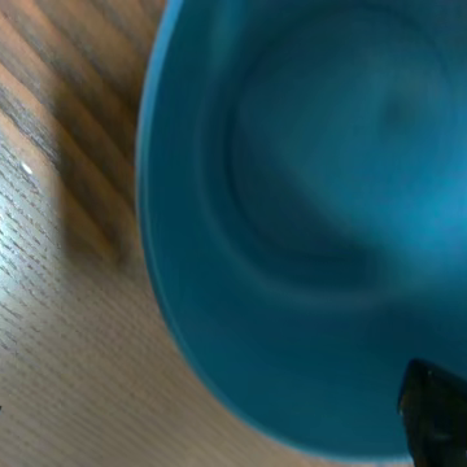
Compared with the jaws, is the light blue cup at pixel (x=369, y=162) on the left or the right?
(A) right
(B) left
(A)
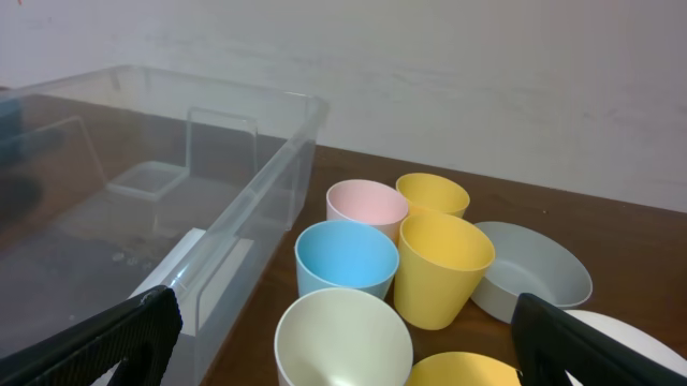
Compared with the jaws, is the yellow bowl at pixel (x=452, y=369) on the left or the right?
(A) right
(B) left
(A)
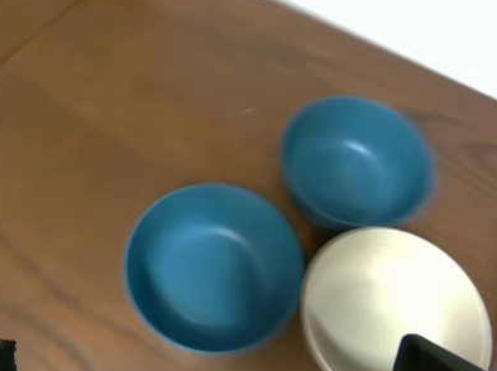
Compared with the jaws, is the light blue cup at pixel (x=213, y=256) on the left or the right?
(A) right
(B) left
(A)
